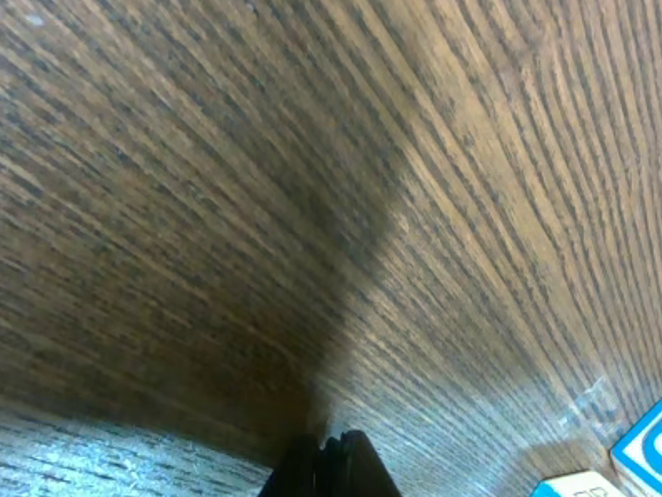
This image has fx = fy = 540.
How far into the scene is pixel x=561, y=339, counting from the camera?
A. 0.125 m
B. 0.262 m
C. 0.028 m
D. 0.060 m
A. 0.125 m
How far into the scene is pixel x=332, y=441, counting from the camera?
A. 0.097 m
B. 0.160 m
A. 0.097 m
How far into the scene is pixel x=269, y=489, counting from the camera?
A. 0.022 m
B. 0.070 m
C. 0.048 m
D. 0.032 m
B. 0.070 m
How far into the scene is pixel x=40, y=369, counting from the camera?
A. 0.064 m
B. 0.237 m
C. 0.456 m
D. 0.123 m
A. 0.064 m
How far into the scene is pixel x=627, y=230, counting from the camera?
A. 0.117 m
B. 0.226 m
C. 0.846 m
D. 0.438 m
A. 0.117 m
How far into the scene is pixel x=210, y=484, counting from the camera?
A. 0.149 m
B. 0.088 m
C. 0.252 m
B. 0.088 m
